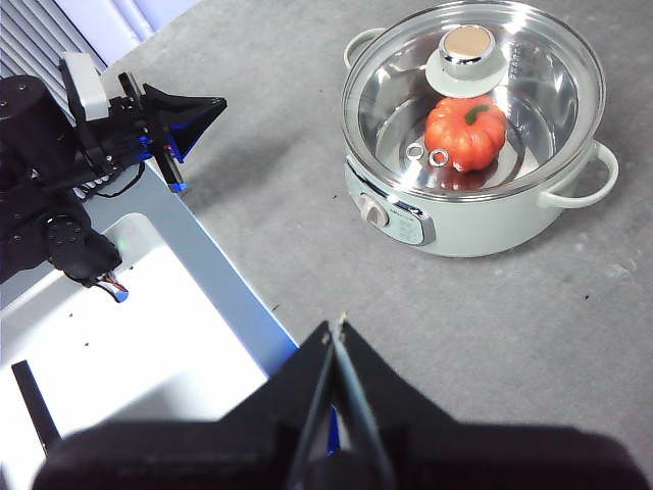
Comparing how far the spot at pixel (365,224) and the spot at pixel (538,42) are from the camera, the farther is the spot at pixel (365,224).
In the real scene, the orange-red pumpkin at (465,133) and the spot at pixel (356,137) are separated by 11cm, point to point.
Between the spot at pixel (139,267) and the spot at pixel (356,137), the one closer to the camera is the spot at pixel (356,137).
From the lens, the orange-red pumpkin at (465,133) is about 46cm away.
